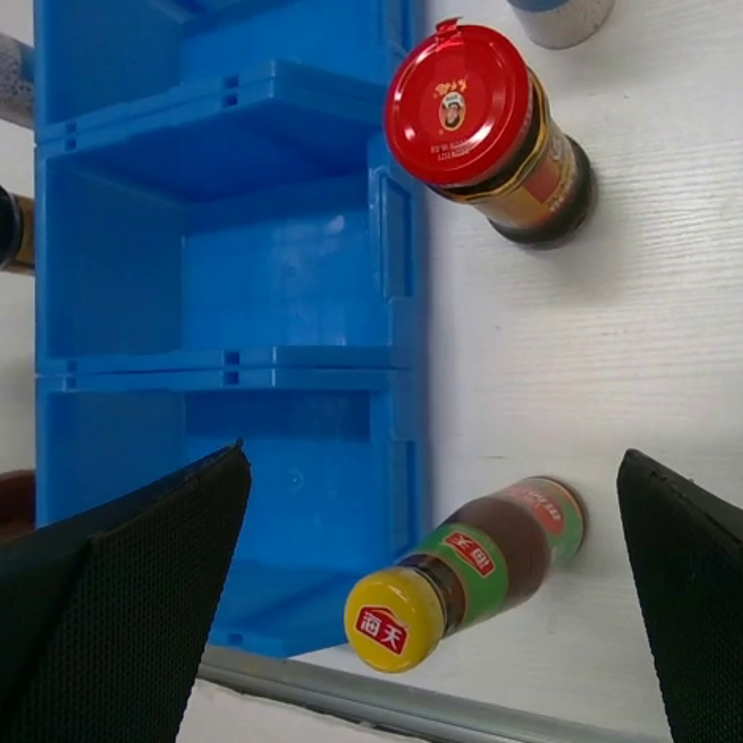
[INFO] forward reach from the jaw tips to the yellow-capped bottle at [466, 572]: 10 millimeters.
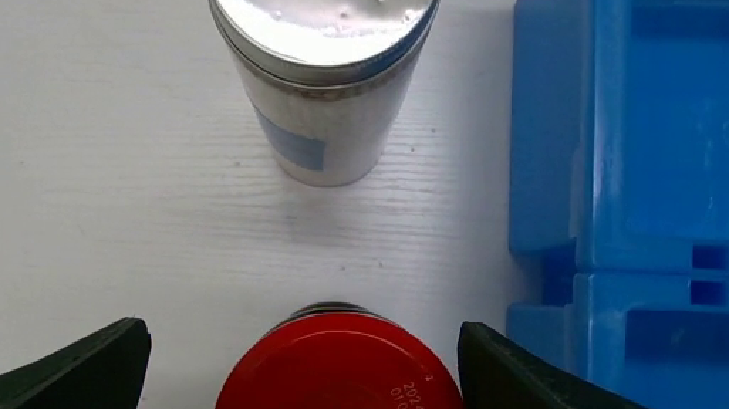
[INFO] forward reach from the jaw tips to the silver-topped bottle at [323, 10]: 45 millimeters.
